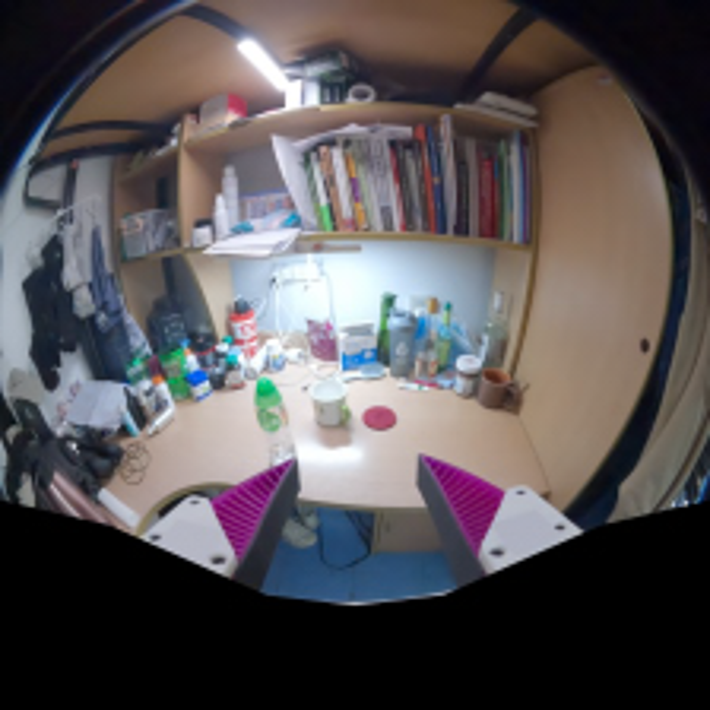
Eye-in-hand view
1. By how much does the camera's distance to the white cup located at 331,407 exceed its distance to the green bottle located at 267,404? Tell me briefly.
Estimated 184 millimeters.
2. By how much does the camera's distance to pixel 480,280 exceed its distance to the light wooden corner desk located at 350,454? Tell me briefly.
Estimated 383 millimeters.
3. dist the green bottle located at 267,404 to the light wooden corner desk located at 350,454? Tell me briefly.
I'd say 248 millimeters.
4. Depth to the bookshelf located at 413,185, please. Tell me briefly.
Somewhere near 588 millimeters.
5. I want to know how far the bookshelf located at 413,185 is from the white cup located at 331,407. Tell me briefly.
roughly 592 millimeters
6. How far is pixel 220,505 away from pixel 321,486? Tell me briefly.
498 millimeters or so.
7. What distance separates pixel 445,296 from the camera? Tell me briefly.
Maybe 1055 millimeters.
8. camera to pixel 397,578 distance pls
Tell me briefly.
I'd say 859 millimeters.
